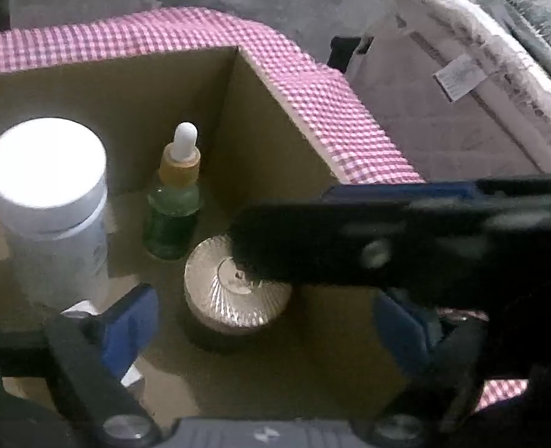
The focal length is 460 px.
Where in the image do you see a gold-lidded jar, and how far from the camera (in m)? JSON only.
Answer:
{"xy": [236, 295], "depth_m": 0.233}

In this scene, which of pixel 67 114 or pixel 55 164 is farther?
pixel 67 114

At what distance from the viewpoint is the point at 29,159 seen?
0.17m

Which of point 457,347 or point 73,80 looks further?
point 73,80

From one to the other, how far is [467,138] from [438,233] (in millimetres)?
607

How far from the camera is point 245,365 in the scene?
0.841ft

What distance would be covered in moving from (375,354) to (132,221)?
17.2cm

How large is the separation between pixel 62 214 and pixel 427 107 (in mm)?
612

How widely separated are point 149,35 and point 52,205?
29.0 cm

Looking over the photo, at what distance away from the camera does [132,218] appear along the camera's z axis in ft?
0.96

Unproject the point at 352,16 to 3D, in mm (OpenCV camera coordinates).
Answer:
(315, -825, 1702)

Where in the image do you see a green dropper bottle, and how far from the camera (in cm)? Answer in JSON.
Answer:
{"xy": [174, 196], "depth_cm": 23.9}

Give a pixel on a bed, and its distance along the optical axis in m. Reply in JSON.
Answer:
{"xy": [508, 85], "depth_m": 0.519}

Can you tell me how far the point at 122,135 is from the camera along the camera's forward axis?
0.26 meters

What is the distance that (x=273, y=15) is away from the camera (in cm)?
150.8

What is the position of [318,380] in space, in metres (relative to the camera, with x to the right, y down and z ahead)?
(0.026, 0.092, 0.261)

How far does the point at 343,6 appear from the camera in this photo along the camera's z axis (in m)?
1.73

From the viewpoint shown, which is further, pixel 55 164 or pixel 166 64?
pixel 166 64

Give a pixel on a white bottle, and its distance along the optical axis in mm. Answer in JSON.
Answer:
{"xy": [47, 221], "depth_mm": 167}

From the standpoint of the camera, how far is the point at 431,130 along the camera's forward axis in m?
0.67

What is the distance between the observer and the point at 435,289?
7.8 centimetres
